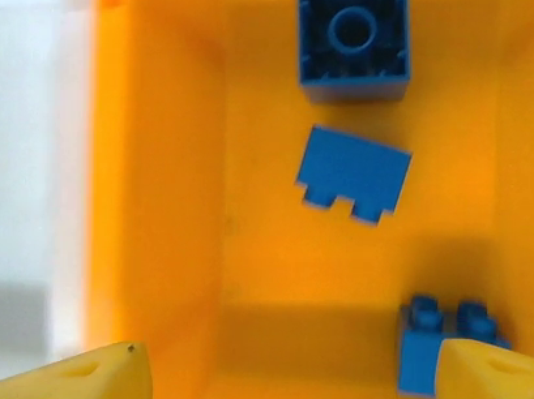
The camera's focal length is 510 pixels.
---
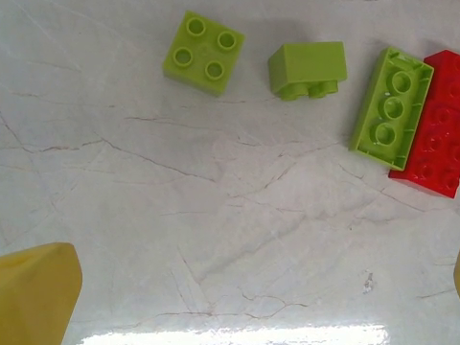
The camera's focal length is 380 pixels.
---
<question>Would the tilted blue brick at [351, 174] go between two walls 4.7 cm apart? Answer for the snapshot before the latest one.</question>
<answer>yes</answer>
